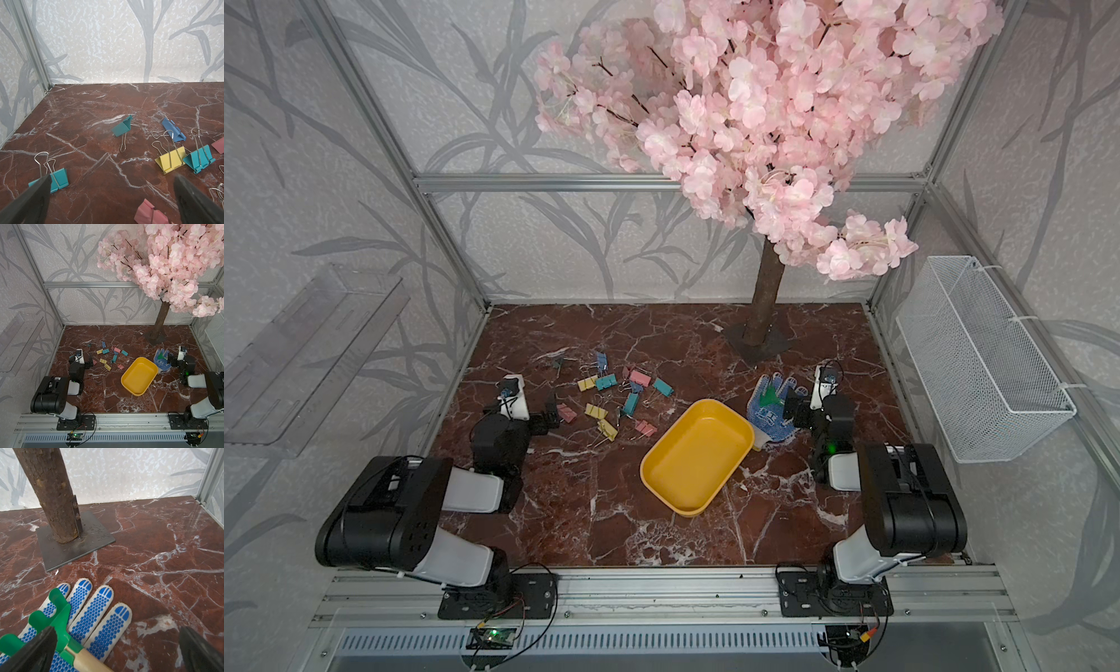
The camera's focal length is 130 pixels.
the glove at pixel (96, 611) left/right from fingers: 2.9 cm to the left
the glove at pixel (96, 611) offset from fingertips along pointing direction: 6.5 cm
